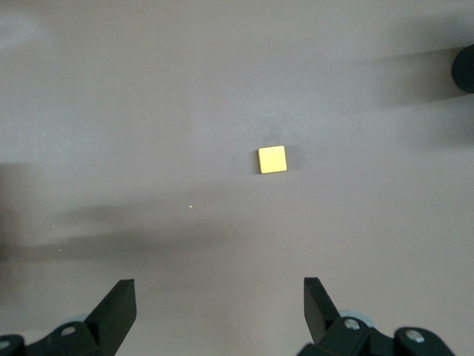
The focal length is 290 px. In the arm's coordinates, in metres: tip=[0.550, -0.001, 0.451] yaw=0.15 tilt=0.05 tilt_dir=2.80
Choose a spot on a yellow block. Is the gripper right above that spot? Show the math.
Yellow block: pixel (272, 157)
Going straight down, the gripper lands at: (241, 187)
Offset right in the image: about 0.063 m
Offset up in the image: about 0.063 m
Image right, in the arm's axes = (cos(yaw), sin(yaw)) = (cos(0.15), sin(0.15)) = (0.989, 0.149)
Image up, in the arm's axes = (-sin(yaw), cos(yaw)) = (-0.149, 0.989)
Move = offset right * image right + offset up * image up = 0.063 * (0.989, 0.149) + 0.063 * (-0.149, 0.989) = (0.053, 0.072) m
Goal = tip + move = (0.550, -0.001) + (0.053, 0.072) = (0.603, 0.071) m
Distance to move = sqrt(0.053^2 + 0.072^2) = 0.089 m
Lined up (within 0.02 m)? 0.089 >= 0.02, so no
